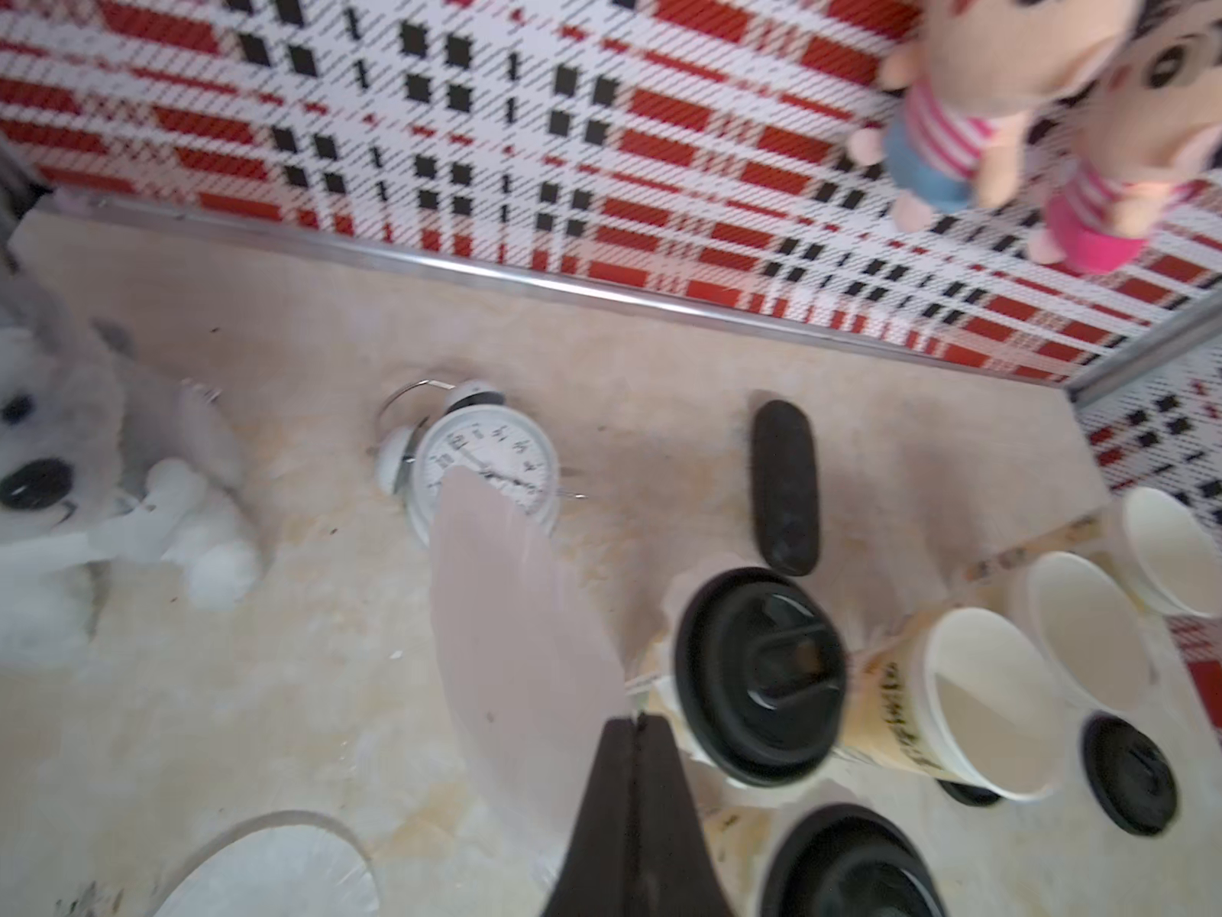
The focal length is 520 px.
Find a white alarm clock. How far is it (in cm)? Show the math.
Position in the image: (484, 437)
Opposite edges: (376, 466), (554, 449)
Size in pixels = √((554 - 376)² + (466 - 449)²) = 179 px
True size ≈ 12.5 cm
Distance from the camera = focal length × true size / size in pixels = 520 × 12.5 / 179 = 36.3 cm
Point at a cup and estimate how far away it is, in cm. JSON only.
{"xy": [1116, 536], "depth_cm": 36.4}
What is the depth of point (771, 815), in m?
0.24
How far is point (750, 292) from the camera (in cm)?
61.3
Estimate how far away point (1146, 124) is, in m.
0.34
